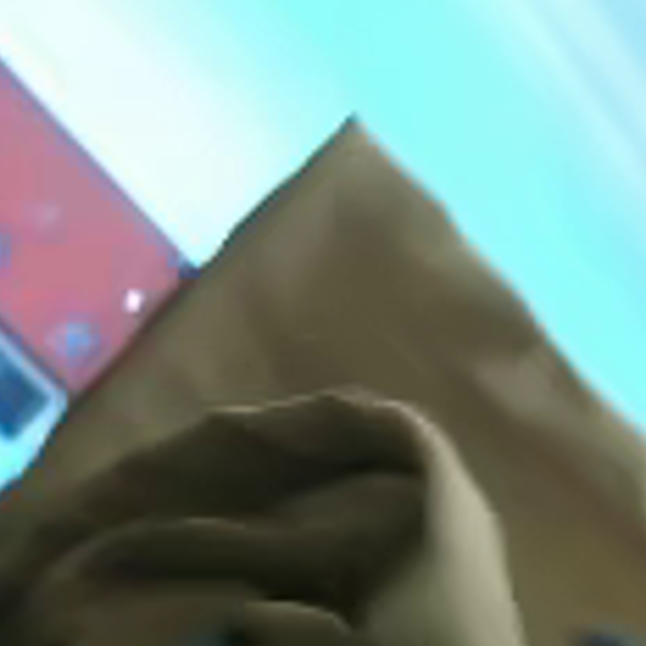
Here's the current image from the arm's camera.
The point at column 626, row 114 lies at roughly 0.35 metres from the camera.
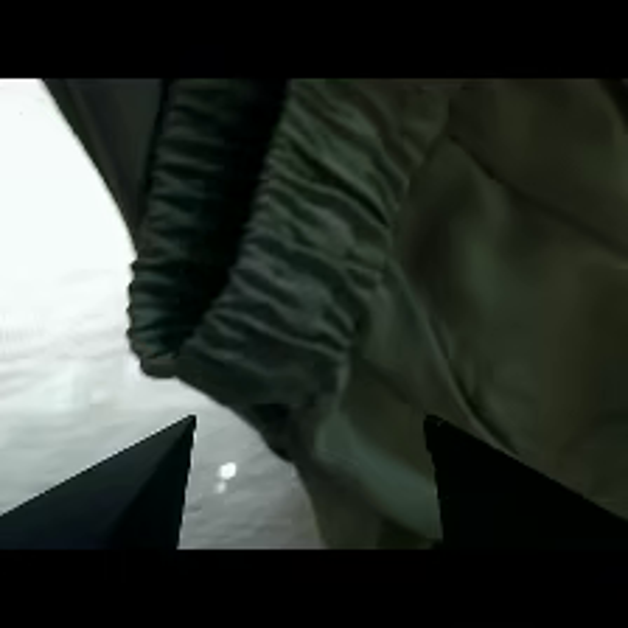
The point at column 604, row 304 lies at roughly 0.23 metres from the camera.
